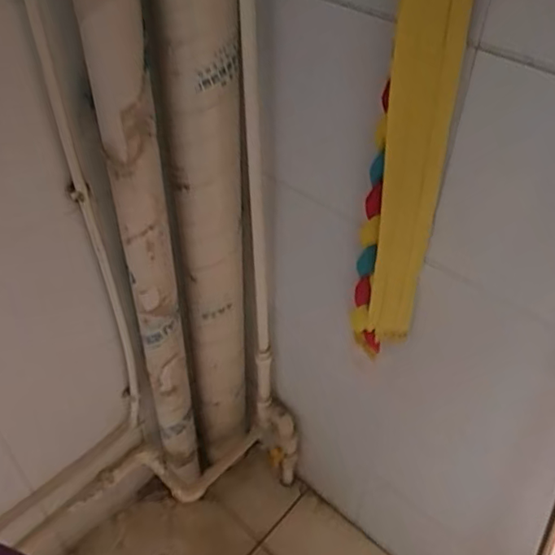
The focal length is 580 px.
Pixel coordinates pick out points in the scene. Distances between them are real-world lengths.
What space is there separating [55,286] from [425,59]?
72.9 cm

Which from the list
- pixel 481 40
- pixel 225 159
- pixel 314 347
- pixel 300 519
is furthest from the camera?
pixel 300 519

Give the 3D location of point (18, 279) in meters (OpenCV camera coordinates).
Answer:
(-0.448, 0.003, 1.013)

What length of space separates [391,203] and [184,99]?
0.31 meters

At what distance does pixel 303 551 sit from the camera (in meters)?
1.37

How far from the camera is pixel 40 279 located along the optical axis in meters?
1.02

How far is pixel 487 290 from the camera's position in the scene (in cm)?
83.0

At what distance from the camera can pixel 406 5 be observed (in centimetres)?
57.4

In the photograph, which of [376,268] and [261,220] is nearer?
[376,268]

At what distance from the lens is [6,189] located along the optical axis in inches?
34.19

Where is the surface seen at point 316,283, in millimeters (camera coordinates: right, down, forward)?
(72, 11, 1073)

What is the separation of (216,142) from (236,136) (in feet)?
0.14

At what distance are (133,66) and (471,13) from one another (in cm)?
40.4

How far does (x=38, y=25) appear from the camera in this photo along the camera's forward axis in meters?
0.70

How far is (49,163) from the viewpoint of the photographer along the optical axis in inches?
32.91

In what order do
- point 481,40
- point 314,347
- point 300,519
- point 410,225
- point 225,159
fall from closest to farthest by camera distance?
point 481,40
point 410,225
point 225,159
point 314,347
point 300,519

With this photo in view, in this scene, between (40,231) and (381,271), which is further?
(40,231)

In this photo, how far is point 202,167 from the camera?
0.87 metres

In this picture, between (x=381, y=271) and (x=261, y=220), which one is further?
(x=261, y=220)

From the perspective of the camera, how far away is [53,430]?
3.980 ft

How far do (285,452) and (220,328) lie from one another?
407mm

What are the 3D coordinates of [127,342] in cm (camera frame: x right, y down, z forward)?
(-28.8, 12.4, 112.5)

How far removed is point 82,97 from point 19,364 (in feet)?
1.97
